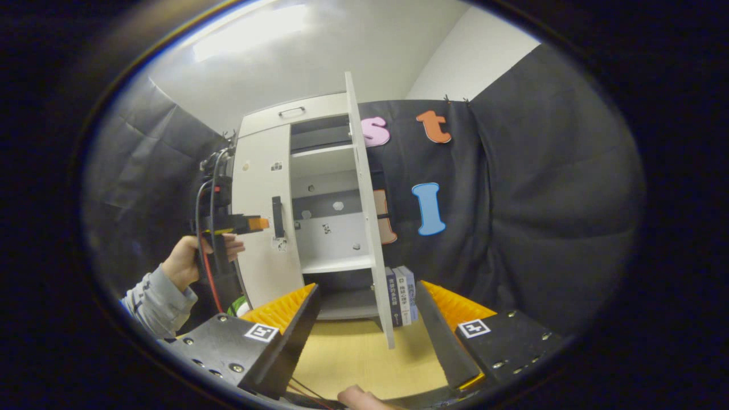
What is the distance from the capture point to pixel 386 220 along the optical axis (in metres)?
0.92

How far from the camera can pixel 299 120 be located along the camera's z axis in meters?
0.59

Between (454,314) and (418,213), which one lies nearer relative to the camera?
(454,314)

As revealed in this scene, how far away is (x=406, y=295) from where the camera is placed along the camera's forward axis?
0.64 meters

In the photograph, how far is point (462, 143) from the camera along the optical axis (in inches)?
37.25

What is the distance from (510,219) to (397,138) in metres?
0.82

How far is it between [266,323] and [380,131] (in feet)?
3.58

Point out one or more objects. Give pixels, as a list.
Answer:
- grey sleeve (151,299)
- wooden table (353,352)

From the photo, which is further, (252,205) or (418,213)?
(418,213)

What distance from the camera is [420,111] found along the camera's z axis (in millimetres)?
1007

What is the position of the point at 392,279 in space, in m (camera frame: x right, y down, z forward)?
(0.099, 0.300, 0.636)

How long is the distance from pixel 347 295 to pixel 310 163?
712mm

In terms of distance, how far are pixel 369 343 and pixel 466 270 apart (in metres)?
0.71

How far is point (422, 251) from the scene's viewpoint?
3.067ft

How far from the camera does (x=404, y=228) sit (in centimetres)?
93.9

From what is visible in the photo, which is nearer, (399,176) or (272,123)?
(272,123)

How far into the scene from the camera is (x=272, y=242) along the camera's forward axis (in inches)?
19.74

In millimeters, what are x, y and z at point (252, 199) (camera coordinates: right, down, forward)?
(-375, -37, 523)
